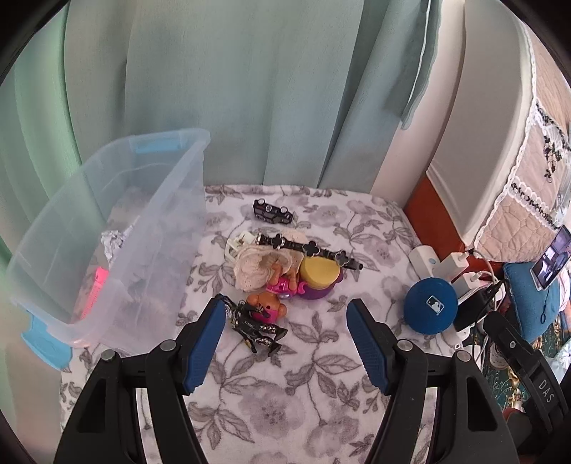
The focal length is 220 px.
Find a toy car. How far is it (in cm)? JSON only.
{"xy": [273, 213], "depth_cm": 35.4}
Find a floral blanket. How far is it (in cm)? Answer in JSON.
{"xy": [286, 393], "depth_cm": 20.4}
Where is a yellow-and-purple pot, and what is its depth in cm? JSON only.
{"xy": [319, 280], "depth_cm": 24.0}
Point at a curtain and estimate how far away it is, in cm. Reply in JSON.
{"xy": [250, 89], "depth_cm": 27.1}
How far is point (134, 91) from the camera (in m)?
0.215
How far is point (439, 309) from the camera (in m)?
0.210
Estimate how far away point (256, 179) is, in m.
0.407
